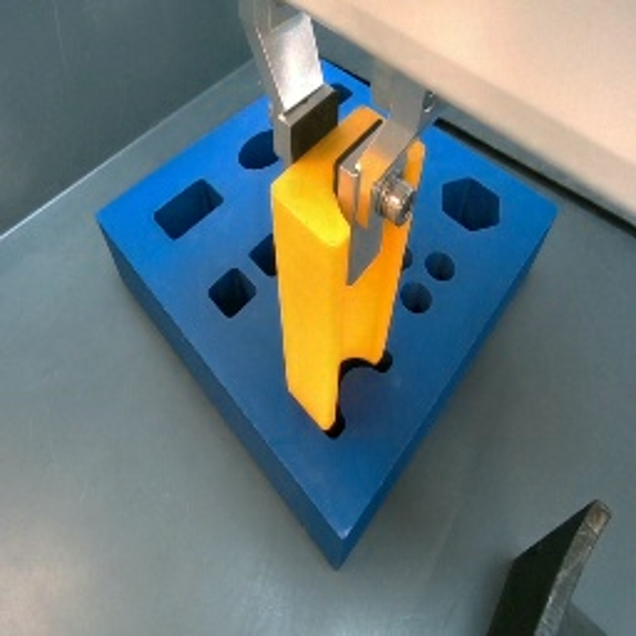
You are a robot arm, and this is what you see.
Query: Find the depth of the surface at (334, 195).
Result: Roughly 12.1 centimetres from the viewpoint.
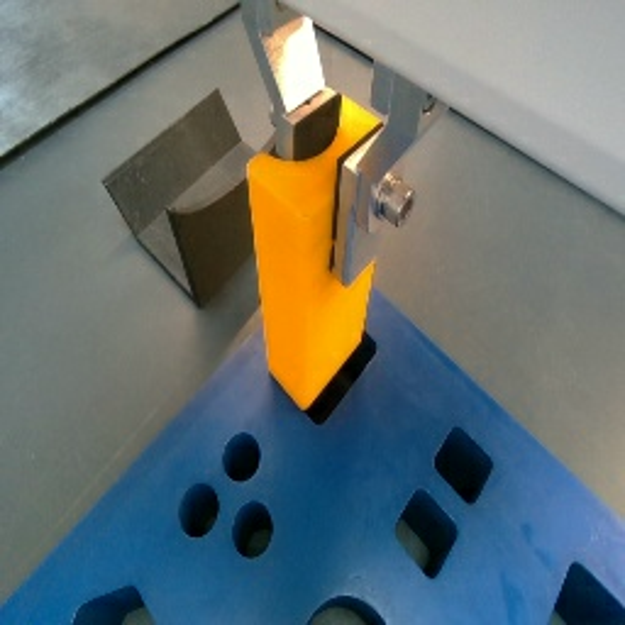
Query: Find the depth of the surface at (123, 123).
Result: Roughly 38.1 centimetres from the viewpoint.
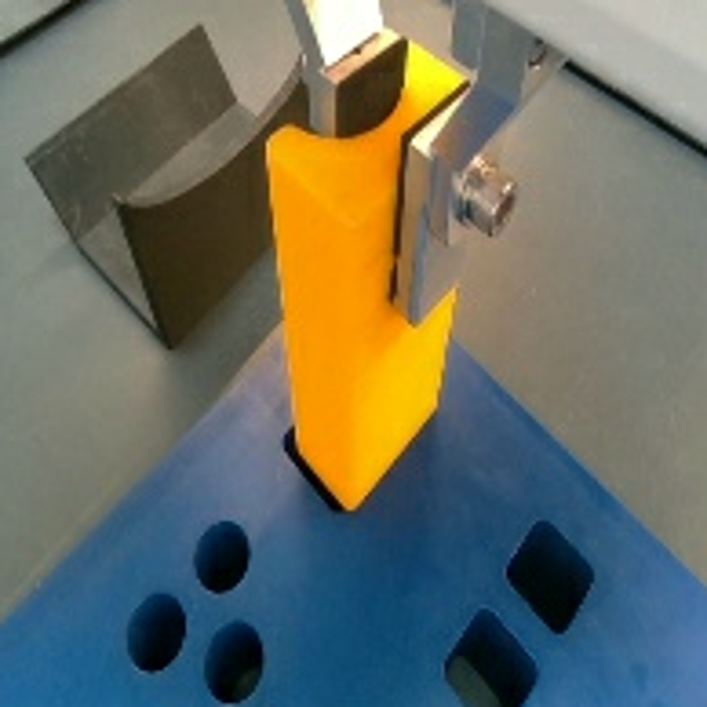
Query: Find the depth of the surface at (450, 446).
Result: Roughly 21.0 centimetres from the viewpoint.
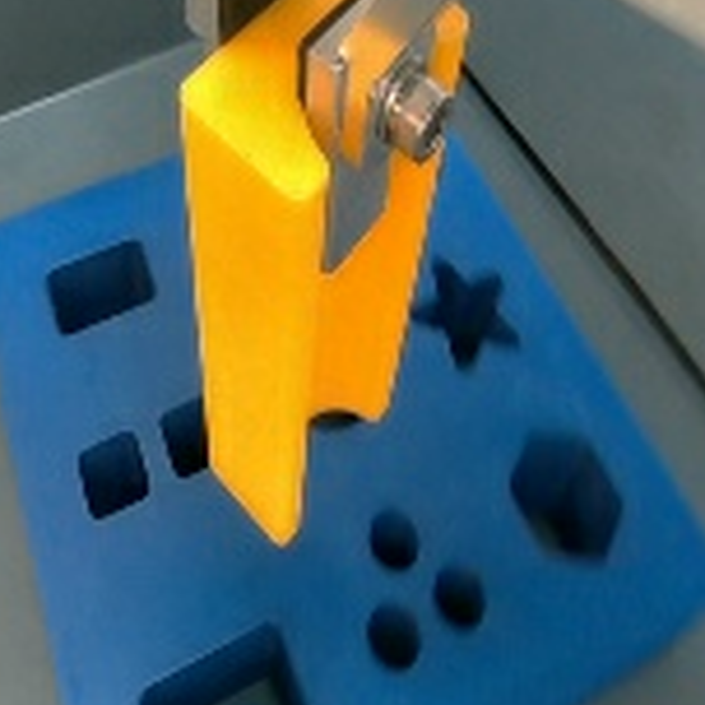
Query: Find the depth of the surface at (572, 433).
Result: Roughly 29.9 centimetres from the viewpoint.
